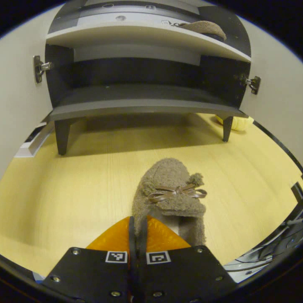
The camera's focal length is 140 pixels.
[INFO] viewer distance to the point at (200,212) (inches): 5.1
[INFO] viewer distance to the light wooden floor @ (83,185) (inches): 8.7
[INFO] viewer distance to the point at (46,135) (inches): 12.4
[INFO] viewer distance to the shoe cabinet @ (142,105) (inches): 8.4
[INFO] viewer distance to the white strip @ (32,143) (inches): 10.0
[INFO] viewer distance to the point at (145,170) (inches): 10.5
